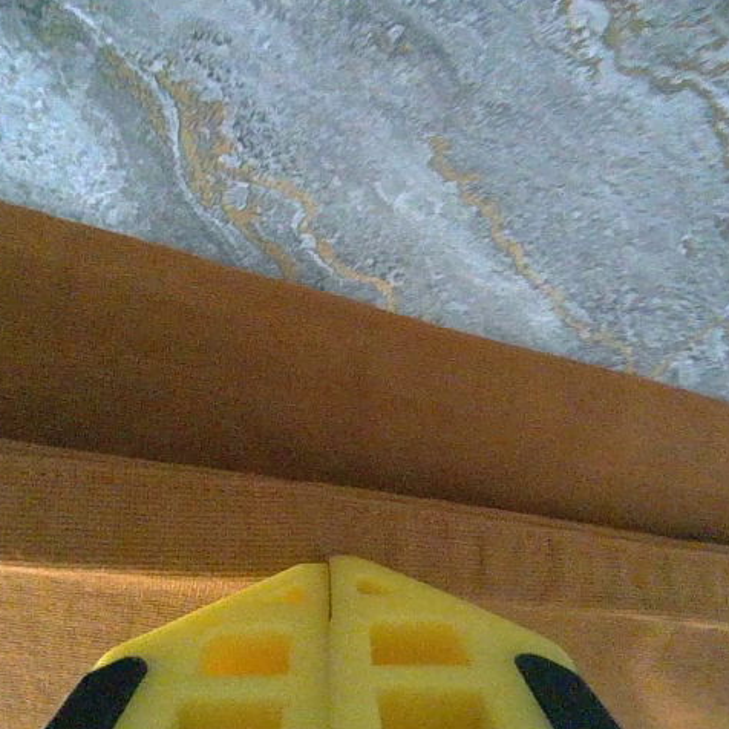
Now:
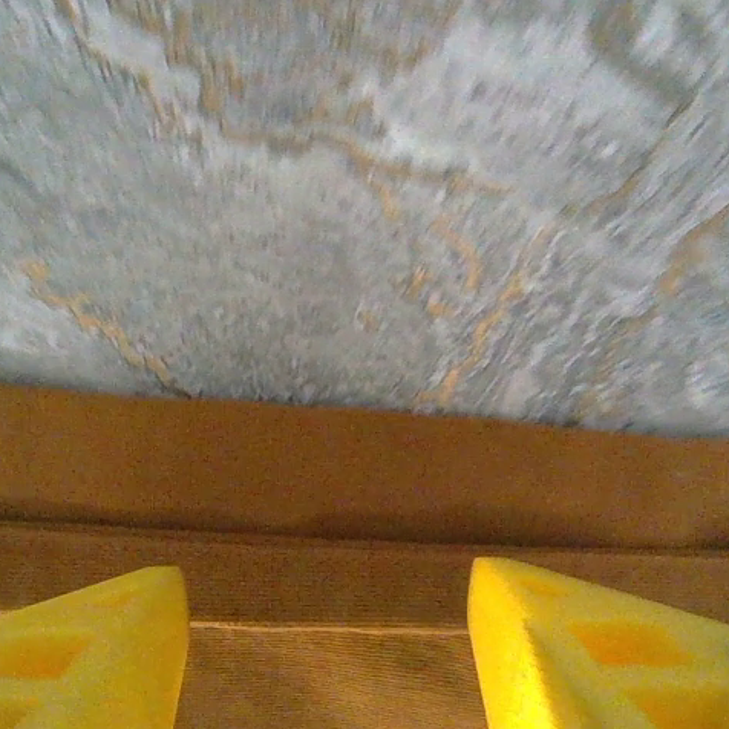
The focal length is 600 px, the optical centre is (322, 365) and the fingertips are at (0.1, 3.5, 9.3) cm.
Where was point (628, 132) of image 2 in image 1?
out of view
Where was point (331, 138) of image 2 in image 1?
[698, 87]
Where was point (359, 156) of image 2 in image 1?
[715, 108]
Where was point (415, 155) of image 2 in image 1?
out of view
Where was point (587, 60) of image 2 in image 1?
out of view
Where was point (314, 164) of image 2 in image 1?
[680, 105]
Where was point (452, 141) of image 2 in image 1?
out of view
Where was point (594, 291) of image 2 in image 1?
out of view
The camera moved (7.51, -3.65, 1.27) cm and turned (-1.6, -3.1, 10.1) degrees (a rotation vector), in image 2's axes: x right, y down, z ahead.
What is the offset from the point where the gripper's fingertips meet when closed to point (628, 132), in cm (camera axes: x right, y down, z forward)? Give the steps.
Match in image 1: out of view, so can't triangulate
Depth by eye ≈ 11.4 cm
Right of the camera = (x − centre x) × depth ÷ focal length = (628 − 322) × 11.4 ÷ 600 = 5.8 cm
Down from the camera = (y − centre y) × depth ÷ focal length = (132 − 365) × 11.4 ÷ 600 = -4.4 cm
From the fingertips = (right, down, depth) − fingertips = (5.8, -4.4, 11.4) − (0.1, 3.5, 9.3) = (5.7, -7.9, 2.1) cm
Between the fingers? no
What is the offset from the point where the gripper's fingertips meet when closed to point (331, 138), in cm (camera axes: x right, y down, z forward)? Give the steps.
Match in image 1: (698, 87)
Lens distortion: small
Corrected for the turn = (698, 87) rotated by (1.6, 3.1, -10.1) degrees = (691, -12)
Disparity in x = 691 − 331 = 360 px
Pixels from centre = 691 − 322 = 369 px
Depth = (focal length × move right − pixels from centre × move ahead) ÷ disparity = (600 × 7.51 − 369 × 1.27) ÷ 360 = (4506 − 468.63) ÷ 360 = 4037.37 ÷ 360 = 11.2 cm
Right of the camera = (x − centre x) × depth ÷ focal length = (331 − 322) × 11.2 ÷ 600 = 0.2 cm
Down from the camera = (y − centre y) × depth ÷ focal length = (138 − 365) × 11.2 ÷ 600 = -4.2 cm
From the fingertips = (right, down, depth) − fingertips = (0.2, -4.2, 11.2) − (0.1, 3.5, 9.3) = (0.1, -7.7, 1.9) cm
Between the fingers? no
